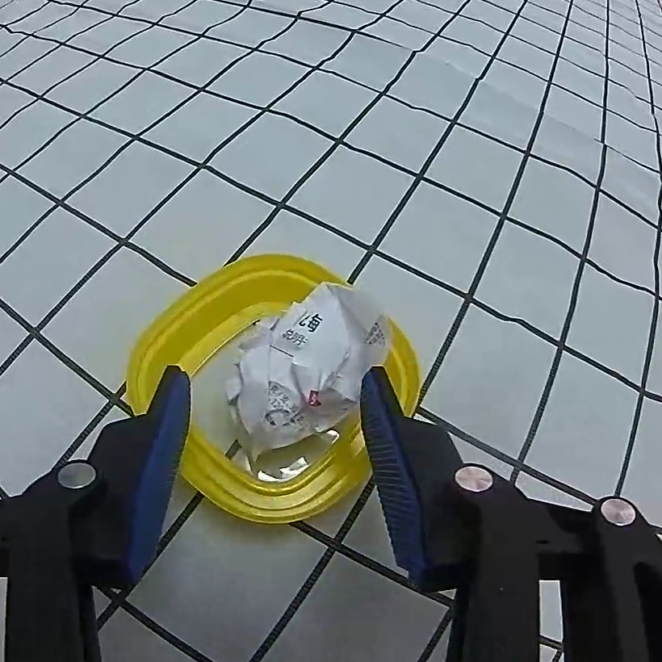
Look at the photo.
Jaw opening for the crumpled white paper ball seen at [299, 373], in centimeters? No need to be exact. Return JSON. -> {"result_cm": 3}
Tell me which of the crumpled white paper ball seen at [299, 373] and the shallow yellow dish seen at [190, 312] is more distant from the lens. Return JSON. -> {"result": "shallow yellow dish"}
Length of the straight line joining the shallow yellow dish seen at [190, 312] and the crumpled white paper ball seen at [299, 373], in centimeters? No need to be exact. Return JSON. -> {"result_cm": 4}
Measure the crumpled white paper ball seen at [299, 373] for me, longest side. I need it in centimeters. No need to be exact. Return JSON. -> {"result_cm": 5}
